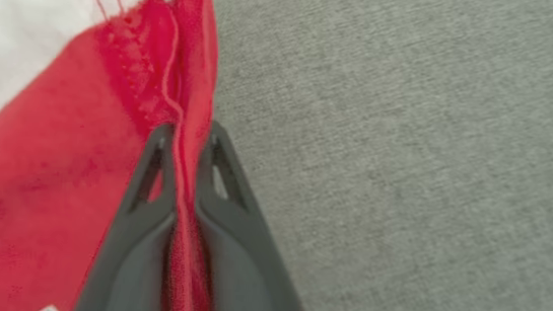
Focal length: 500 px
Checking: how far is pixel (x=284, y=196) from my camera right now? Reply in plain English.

It's roughly 14.6 cm from the lens.

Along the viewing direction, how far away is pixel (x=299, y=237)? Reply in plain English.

Roughly 14.3 cm.

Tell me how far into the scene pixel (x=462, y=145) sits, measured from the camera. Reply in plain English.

Close to 15.9 cm.

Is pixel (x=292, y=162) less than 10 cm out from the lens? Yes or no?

No

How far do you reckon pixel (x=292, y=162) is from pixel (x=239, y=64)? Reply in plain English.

Best guess: 3.6 cm.

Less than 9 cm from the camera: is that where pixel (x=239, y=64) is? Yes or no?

No

